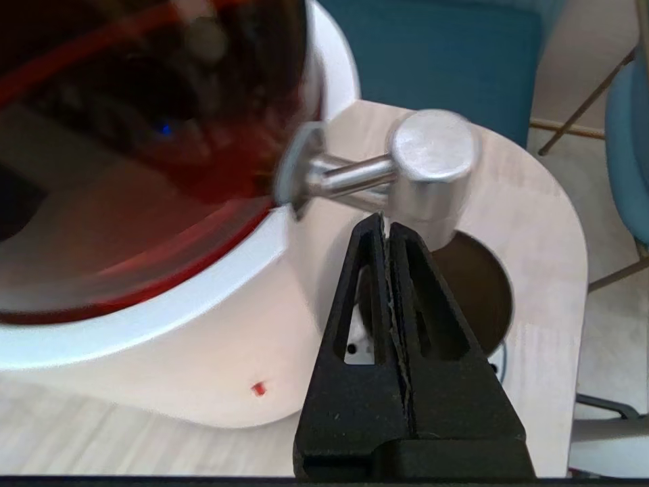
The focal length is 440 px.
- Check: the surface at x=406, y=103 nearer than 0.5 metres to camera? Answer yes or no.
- no
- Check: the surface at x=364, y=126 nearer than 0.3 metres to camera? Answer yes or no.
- no
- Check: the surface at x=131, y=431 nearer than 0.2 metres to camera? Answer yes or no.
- no
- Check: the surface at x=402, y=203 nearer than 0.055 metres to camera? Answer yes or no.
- no
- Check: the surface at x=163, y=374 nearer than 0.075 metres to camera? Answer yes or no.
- no
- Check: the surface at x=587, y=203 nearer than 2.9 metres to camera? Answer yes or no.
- yes
